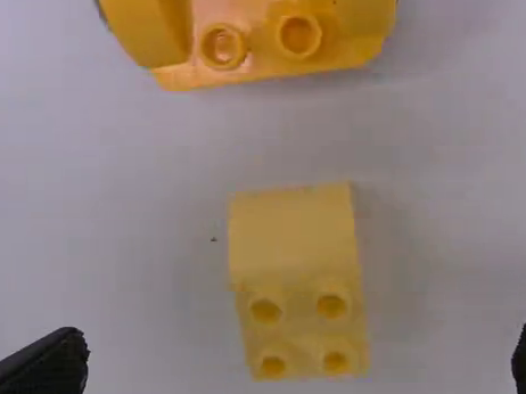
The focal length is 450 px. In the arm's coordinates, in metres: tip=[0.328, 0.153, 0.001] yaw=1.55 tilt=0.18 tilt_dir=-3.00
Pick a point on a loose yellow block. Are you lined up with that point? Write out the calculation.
Loose yellow block: at (296, 278)
Where the gripper would land: (305, 310)
Error right in the image ≈ -0.002 m
Error up in the image ≈ 0.009 m
Image right, in the arm's axes = (cos(yaw), sin(yaw)) = (cos(1.55), sin(1.55)) = (0.021, 1.000)
Image up, in the arm's axes = (-sin(yaw), cos(yaw)) = (-1.000, 0.021)
Move = error right · image right + error up · image up = -0.002 · (0.021, 1.000) + 0.009 · (-1.000, 0.021) = (-0.009, -0.002) m
New position = tip + move = (0.328, 0.153) + (-0.009, -0.002) = (0.319, 0.151) m
Distance to move = √((-0.009)² + (-0.002)²) = 0.009 m
Lined up (within 0.02 m)? 0.009 < 0.02, so yes
